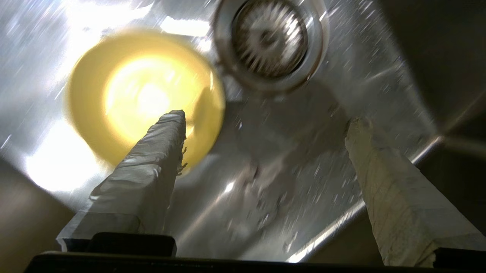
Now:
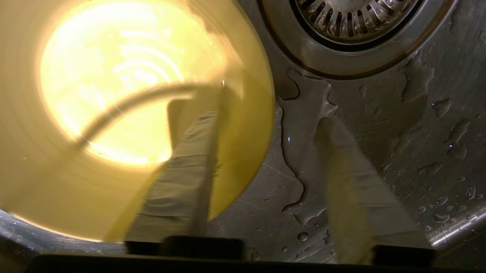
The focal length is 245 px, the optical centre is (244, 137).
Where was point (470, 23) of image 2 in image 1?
[340, 63]
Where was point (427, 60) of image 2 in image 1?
[321, 83]
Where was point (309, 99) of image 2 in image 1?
[255, 107]
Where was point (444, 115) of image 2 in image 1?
[341, 115]
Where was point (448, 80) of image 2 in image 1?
[337, 95]
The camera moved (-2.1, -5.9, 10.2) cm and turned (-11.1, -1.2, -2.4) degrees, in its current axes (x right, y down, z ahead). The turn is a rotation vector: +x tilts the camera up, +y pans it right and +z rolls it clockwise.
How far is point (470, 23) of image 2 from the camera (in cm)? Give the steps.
In image 1: (340, 63)
Lens distortion: small
Without the rotation = (340, 63) rotated by (11.1, 1.2, 2.4) degrees = (359, 11)
Parallax in x = 359 - 470 = -111 px
Pixels from centre = 359 - 244 = 115 px
Depth = (focal length * move right - pixels from centre * move ahead) / parallax = (245 * (-2.1) - 115 * 10.2) / (-111) = (-514.5 - 1173) / (-111) = -1687.5 / (-111) = 15.2 cm
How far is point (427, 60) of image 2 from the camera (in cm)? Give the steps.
In image 1: (321, 83)
Lens distortion: small
Without the rotation = (321, 83) rotated by (11.1, 1.2, 2.4) degrees = (335, 33)
Parallax in x = 335 - 427 = -92 px
Pixels from centre = 335 - 244 = 91 px
Depth = (focal length * move right - pixels from centre * move ahead) / parallax = (245 * (-2.1) - 91 * 10.2) / (-92) = (-514.5 - 928.2) / (-92) = -1442.7 / (-92) = 15.7 cm
